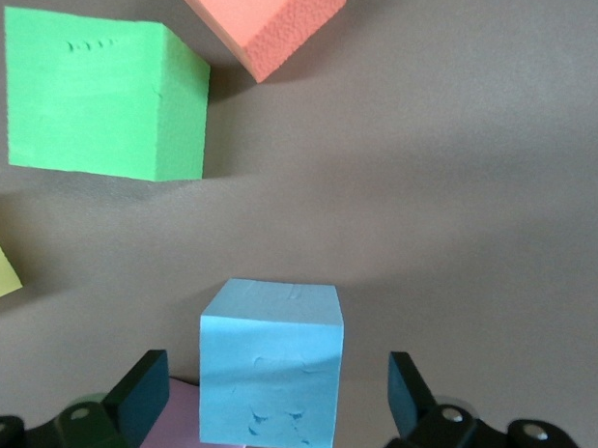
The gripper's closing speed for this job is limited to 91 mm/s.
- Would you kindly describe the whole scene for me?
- Several brightly coloured, foam-like blocks are spread out on a plain background, some of them cut off by the edges of the photo. Two dark gripper fingers reach in from the bottom, one on each side of a blue block. Soft shadows fall across the scene.
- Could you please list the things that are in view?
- Green, coral and blue blocks, partly visible yellow and purple pieces, and two gripper fingers.
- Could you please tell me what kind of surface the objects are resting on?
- They are resting on a plain, matte grey surface.
- The pale pink cube at 187,424 — depth? Use millimetres.
- 191 mm
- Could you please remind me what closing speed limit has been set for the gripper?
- The gripper's closing speed is limited to 91 mm/s.
- Any idea how far the pale pink cube at 187,424 is from the blue block at 270,364? Use millimetres.
- 71 mm
